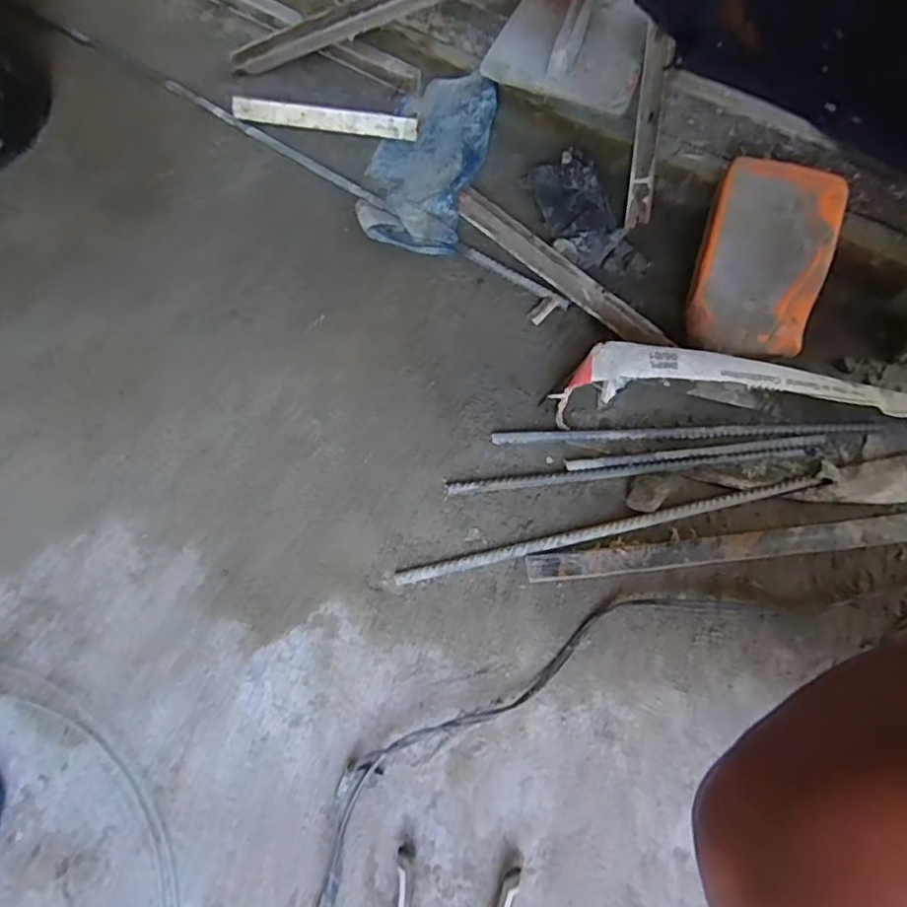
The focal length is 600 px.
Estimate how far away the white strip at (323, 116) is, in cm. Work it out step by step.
Endpoints: (231, 107), (417, 130)
Actual span ≈ 21.5 cm
Span in the image = √((417 − 231)² + (130 − 107)²) = 187 px
Distance from the camera = focal length × actual span / span in the image = 600 × 21.5 / 187 = 69.0 cm
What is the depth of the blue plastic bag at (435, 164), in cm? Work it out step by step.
Endpoints: (473, 72), (416, 252)
Actual span ≈ 20.7 cm
Span in the image = √((473 − 416)² + (252 − 72)²) = 189 px
Distance from the camera = focal length × actual span / span in the image = 600 × 20.7 / 189 = 65.7 cm
